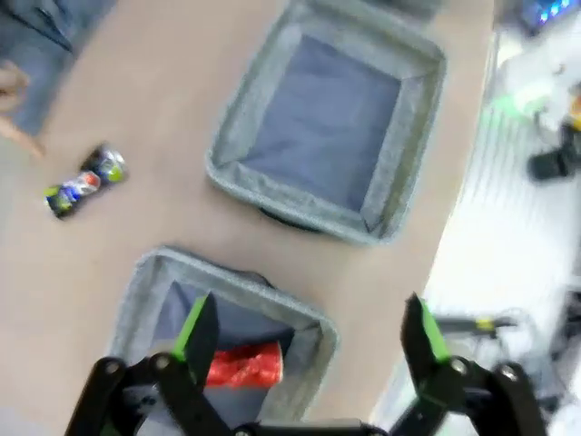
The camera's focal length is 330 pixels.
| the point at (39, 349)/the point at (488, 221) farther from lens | the point at (488, 221) |
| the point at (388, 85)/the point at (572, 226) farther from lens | the point at (572, 226) |
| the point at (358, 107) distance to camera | 416 mm |
